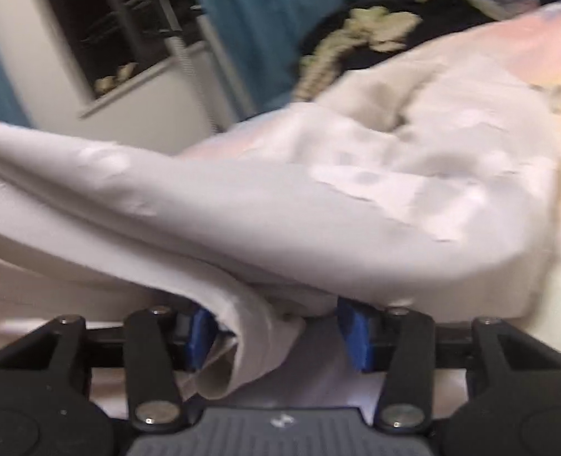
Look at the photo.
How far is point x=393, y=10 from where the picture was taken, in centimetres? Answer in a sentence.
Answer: Point x=393, y=10 is at a depth of 119 centimetres.
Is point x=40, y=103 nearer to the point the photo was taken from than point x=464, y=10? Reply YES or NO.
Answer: NO
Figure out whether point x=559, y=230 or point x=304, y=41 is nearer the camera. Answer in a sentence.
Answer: Of point x=304, y=41 and point x=559, y=230, the lower depth value goes to point x=559, y=230.
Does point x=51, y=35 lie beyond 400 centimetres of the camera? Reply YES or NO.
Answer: NO
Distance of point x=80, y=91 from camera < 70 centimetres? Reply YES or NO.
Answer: NO
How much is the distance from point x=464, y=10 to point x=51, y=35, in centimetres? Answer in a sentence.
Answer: The distance from point x=464, y=10 to point x=51, y=35 is 171 centimetres.
